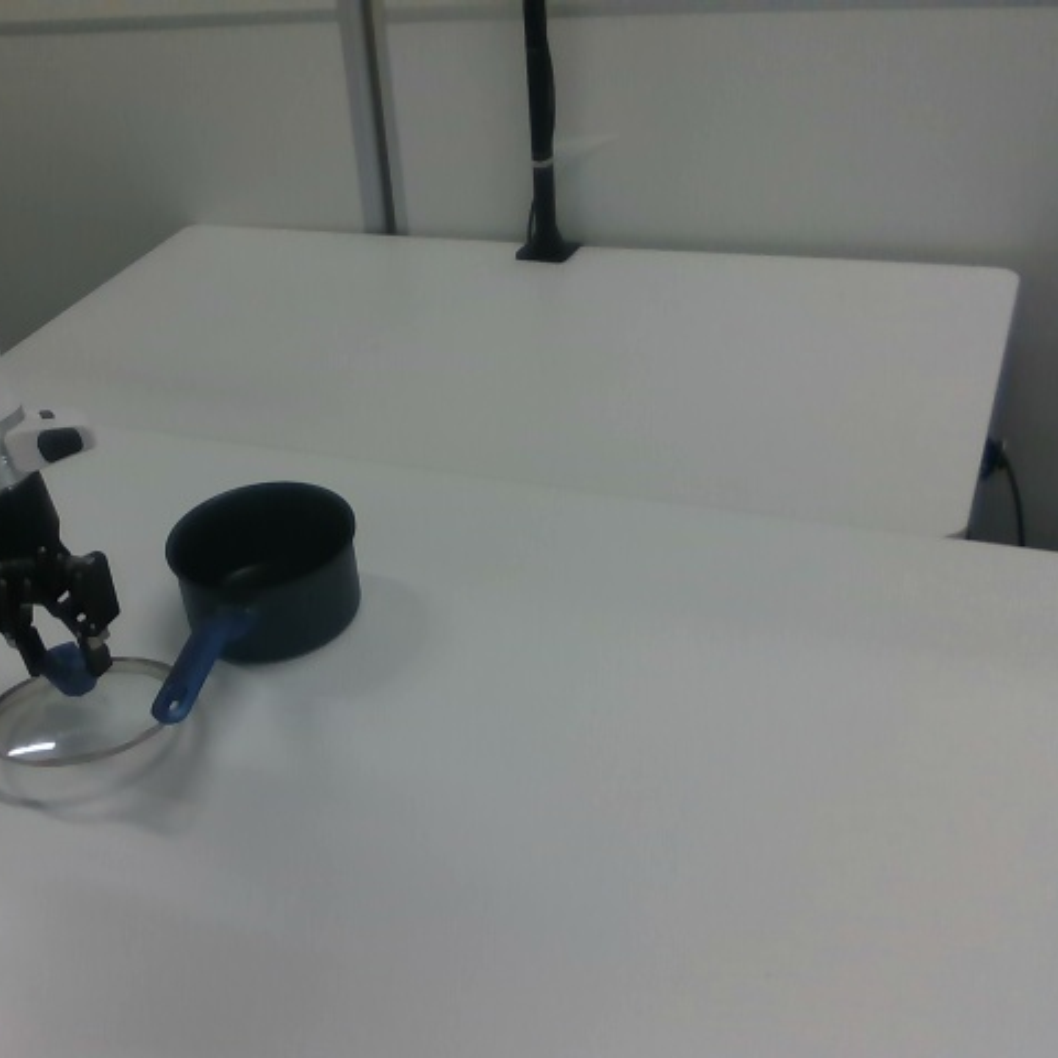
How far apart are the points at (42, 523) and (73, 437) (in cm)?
7.2
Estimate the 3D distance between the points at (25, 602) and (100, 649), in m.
0.070
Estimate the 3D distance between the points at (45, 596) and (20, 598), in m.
0.034
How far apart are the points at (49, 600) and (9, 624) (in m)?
0.064
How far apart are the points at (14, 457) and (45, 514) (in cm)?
5.9
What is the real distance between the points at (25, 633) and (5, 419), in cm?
20.1
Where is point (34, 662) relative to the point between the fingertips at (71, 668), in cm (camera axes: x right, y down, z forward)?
-3.2, -0.5, 0.5
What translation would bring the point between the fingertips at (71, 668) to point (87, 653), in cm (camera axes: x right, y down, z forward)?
2.0, -1.6, -3.5
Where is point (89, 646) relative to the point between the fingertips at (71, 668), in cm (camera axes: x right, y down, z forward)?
2.1, -2.1, -3.4
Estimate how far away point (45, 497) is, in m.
1.032
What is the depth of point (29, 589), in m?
1.040
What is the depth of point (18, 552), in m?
1.014
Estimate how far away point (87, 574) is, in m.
1.018
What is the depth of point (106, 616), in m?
1.048
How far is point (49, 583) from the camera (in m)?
1.040
